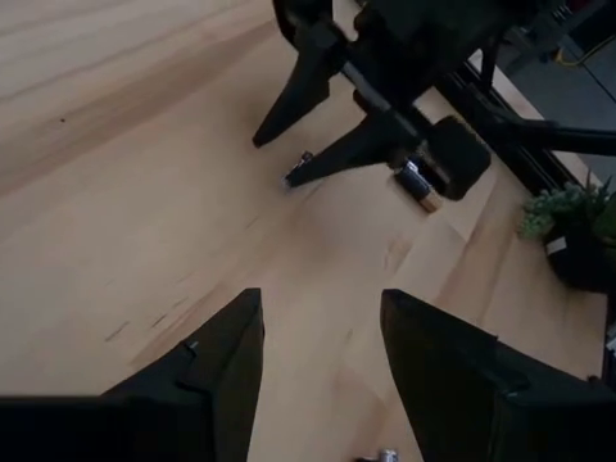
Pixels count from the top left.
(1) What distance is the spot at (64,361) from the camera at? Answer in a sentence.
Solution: Relative to the camera, the spot at (64,361) sits at a depth of 189 mm.
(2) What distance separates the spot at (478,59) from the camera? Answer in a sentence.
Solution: The camera depth at the spot at (478,59) is 517 mm.
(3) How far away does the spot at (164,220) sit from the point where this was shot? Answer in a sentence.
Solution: The spot at (164,220) has a depth from the camera of 246 mm.
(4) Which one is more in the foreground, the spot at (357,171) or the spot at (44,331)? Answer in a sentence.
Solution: Of the spot at (357,171) and the spot at (44,331), nearest the camera position is the spot at (44,331).
